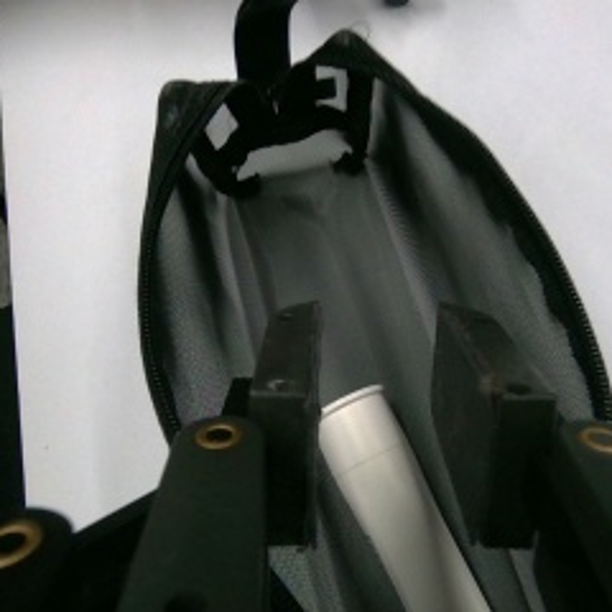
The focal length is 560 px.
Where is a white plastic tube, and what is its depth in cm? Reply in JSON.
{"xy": [365, 452], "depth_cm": 15.5}
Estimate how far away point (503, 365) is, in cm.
8.0
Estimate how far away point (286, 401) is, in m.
0.076
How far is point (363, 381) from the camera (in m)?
0.186
